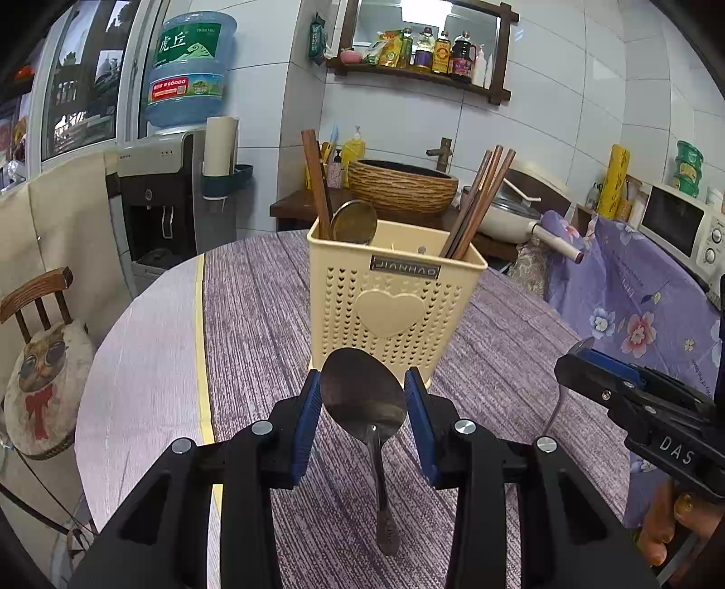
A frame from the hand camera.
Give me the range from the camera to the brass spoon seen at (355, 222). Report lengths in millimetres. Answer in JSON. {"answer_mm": 237}
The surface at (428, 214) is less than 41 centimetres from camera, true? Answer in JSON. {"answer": false}
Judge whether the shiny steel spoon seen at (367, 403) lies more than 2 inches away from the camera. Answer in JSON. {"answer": true}
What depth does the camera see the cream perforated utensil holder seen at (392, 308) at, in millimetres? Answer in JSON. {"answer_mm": 225}
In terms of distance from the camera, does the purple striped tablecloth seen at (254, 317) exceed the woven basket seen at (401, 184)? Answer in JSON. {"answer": false}
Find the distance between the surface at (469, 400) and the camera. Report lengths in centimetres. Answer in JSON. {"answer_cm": 28.2}
